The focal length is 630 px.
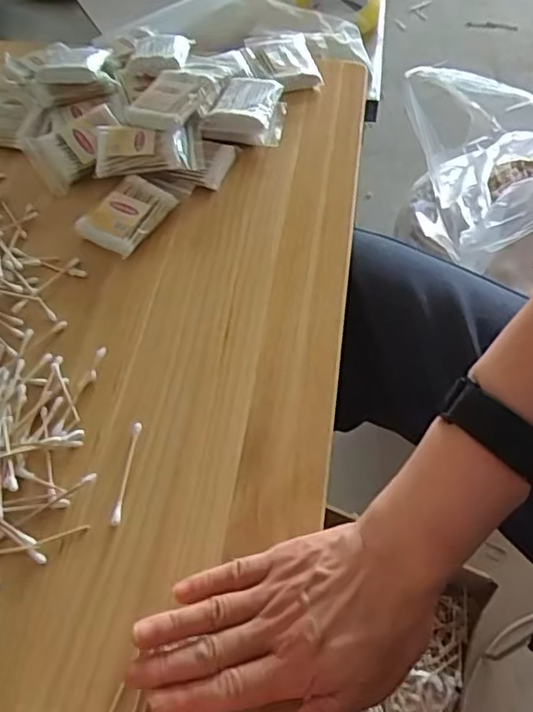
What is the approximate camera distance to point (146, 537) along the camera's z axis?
1.322ft

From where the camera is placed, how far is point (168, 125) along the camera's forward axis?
56.4 cm

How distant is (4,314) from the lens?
1.607ft

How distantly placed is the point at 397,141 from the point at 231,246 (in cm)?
91.3

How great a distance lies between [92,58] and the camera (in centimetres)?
63.7

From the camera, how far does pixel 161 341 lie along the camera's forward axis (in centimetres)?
48.7

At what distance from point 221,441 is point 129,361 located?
0.097 m

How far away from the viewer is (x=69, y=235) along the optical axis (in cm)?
54.5

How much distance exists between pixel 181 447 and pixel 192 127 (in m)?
0.312

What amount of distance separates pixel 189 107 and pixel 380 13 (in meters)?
0.359

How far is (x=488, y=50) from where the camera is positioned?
1.469 m

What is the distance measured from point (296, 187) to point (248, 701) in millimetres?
407

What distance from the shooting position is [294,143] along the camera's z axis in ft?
2.022

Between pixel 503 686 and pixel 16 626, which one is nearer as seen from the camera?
pixel 16 626

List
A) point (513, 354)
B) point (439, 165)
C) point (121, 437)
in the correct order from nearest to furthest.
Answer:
point (513, 354) < point (121, 437) < point (439, 165)

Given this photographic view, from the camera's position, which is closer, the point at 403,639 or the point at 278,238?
the point at 403,639

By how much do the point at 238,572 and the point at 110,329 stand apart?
21.3 centimetres

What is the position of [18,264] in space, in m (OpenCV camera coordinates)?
(-0.203, -0.075, 0.519)

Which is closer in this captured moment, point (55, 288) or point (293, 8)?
point (55, 288)

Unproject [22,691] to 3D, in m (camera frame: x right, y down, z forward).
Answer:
(-0.136, 0.187, 0.359)

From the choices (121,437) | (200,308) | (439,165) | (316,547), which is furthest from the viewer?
(439,165)

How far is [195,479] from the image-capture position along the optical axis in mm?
423

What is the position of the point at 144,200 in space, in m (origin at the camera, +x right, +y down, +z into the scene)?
(-0.107, -0.136, 0.553)
